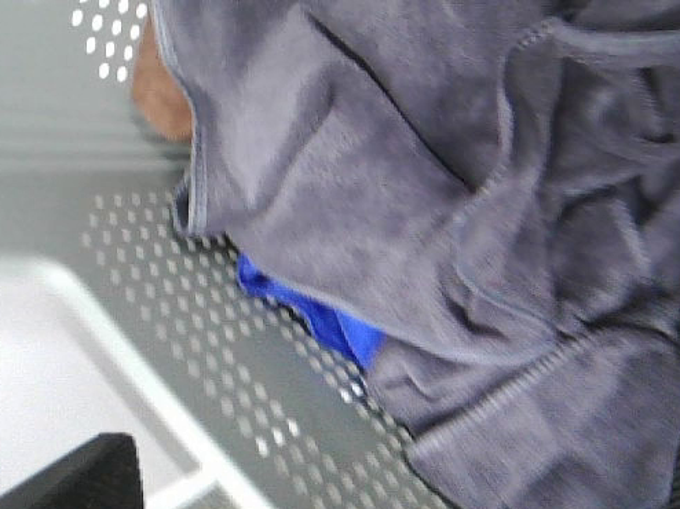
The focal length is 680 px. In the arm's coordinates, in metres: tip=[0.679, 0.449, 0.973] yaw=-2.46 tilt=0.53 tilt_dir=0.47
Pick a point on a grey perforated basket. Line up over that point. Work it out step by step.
Grey perforated basket: at (230, 399)
Where the gripper would land: (627, 282)
Offset right in the picture ≈ -0.129 m
Offset up in the picture ≈ -0.047 m
Picture right, in the arm's axes = (cos(yaw), sin(yaw)) = (cos(-2.46), sin(-2.46)) = (-0.777, -0.630)
Picture up, in the arm's axes = (-sin(yaw), cos(yaw)) = (0.630, -0.777)
Move = offset right × picture right + offset up × picture up = -0.129 × (-0.777, -0.630) + (-0.047) × (0.630, -0.777) = (0.071, 0.118) m
New position = tip + move = (0.679, 0.449) + (0.071, 0.118) = (0.750, 0.567) m
Length of the move = √(0.071² + 0.118²) = 0.138 m
Lined up before the move (within 0.02 m)? 0.138 ≥ 0.02, so no
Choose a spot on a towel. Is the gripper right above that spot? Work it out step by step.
Towel: at (547, 246)
Where the gripper would land: (627, 282)
Offset right in the picture ≈ -0.035 m
Offset up in the picture ≈ 0.011 m
Picture right, in the arm's axes = (cos(yaw), sin(yaw)) = (cos(-2.46), sin(-2.46)) = (-0.777, -0.630)
Picture up, in the arm's axes = (-sin(yaw), cos(yaw)) = (0.630, -0.777)
Move = offset right × picture right + offset up × picture up = -0.035 × (-0.777, -0.630) + 0.011 × (0.630, -0.777) = (0.034, 0.014) m
New position = tip + move = (0.679, 0.449) + (0.034, 0.014) = (0.713, 0.463) m
Length of the move = √(0.034² + 0.014²) = 0.037 m
Lined up (within 0.02 m)? 0.037 ≥ 0.02, so no
